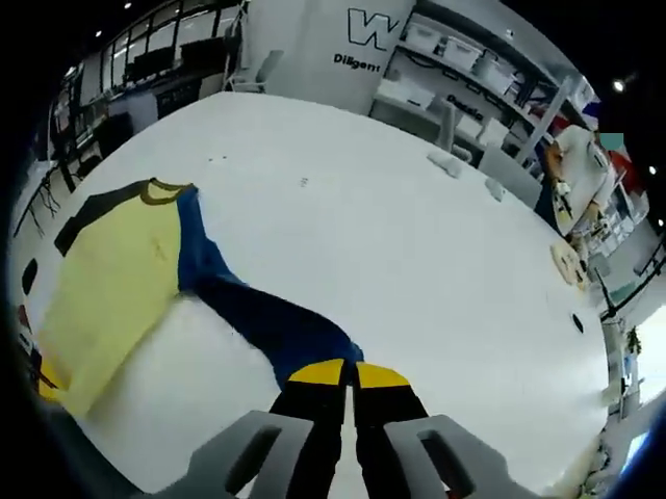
[request] What is the depth value of the spot at pixel (505, 257)?
Options: 0.464 m | 0.841 m
[reply] 0.464 m
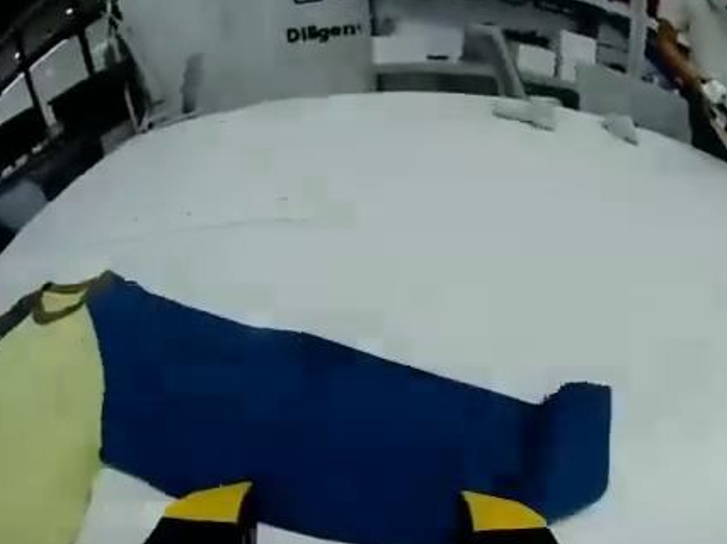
[request] What is the depth value of the spot at pixel (508, 403)?
Options: 0.397 m | 0.086 m | 0.184 m | 0.854 m
[reply] 0.184 m
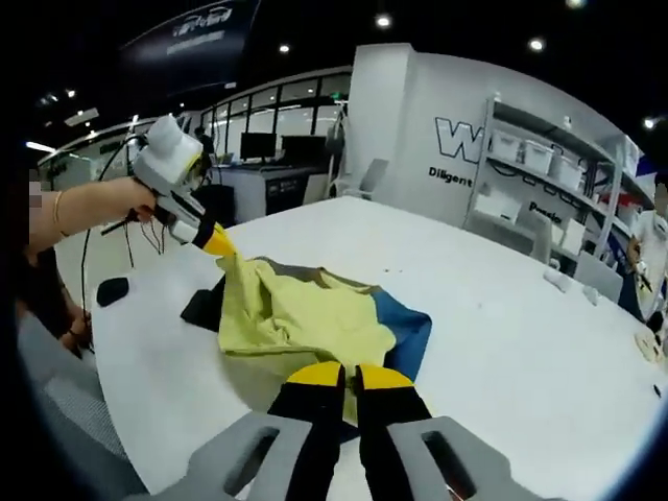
[request] What is the depth value of the spot at pixel (394, 294)?
Options: 0.417 m | 0.865 m
[reply] 0.417 m
